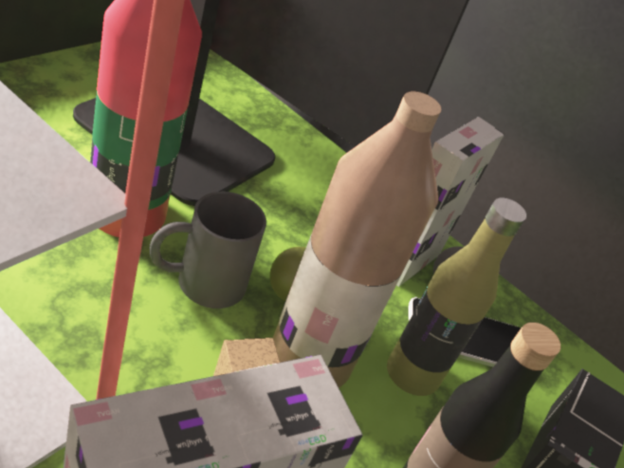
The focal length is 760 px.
### how far is it the mug at (212, 255) to the box at (578, 445)
38.4 centimeters

### Which object has the greater depth, the mug at (212, 255) or the surface at (93, 59)?
The surface at (93, 59)

### Guess how far the bottle at (453, 304) is from the lens.
68.9 centimeters

### Estimate the real-world distance between the bottle at (453, 304) and the surface at (79, 109).
53.6 centimeters

